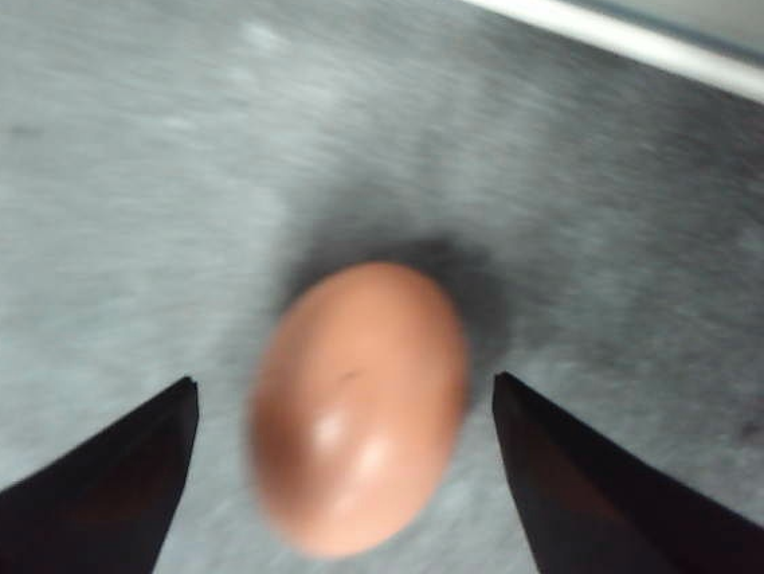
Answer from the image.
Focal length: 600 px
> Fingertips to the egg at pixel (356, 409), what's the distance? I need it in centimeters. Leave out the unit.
1.3
